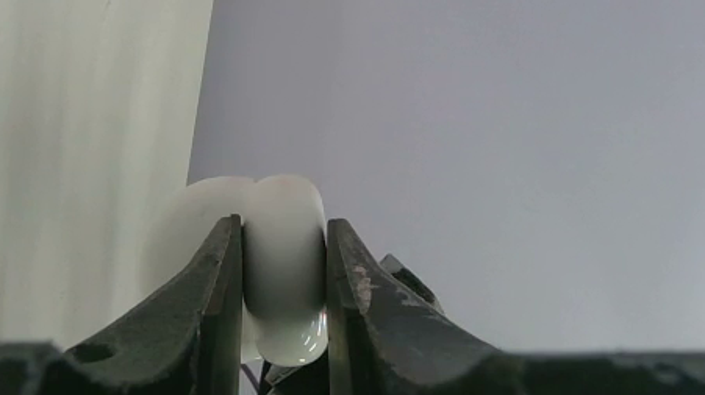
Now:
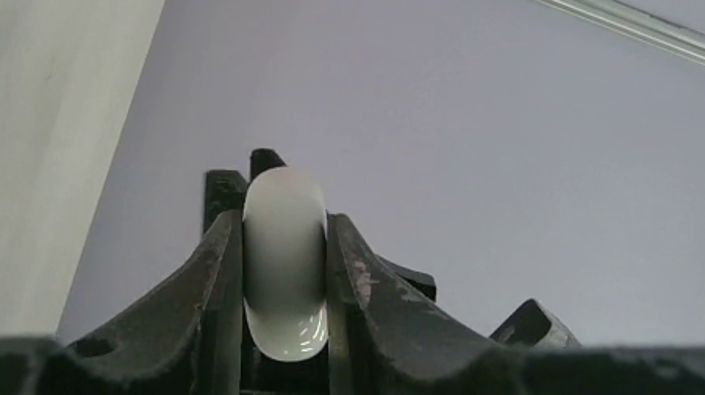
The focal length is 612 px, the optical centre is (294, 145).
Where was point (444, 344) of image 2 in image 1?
on the gripper
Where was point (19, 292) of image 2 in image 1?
[133, 184]
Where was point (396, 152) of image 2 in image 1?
out of view
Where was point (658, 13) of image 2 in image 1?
out of view
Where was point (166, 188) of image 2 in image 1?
[264, 56]
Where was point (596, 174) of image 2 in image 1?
out of view
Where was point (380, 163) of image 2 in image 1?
[483, 5]
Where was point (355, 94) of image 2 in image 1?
out of view
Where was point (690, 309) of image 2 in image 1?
out of view
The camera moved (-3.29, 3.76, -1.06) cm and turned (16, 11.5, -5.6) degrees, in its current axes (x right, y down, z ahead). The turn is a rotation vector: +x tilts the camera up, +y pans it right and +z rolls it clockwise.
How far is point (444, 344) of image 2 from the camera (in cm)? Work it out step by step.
In image 1: it moves with the camera, so can't triangulate
Estimated depth ≈ 7.5 cm
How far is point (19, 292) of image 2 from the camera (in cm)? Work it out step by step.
In image 1: (133, 184)
Lens distortion: small
Corrected for the turn = (133, 184) rotated by (-16, -11.5, 5.6) degrees = (-35, 349)
Parallax in y = 349 - 292 = 57 px
Pixels from centre = 349 - 145 = 204 px
Depth = (focal length × move down - pixels from centre × move ahead) / parallax = (612 × 3.76 - 204 × (-1.06)) / 57 = (2301.12 - (-216.24)) / 57 = 2517.36 / 57 = 44.2 cm
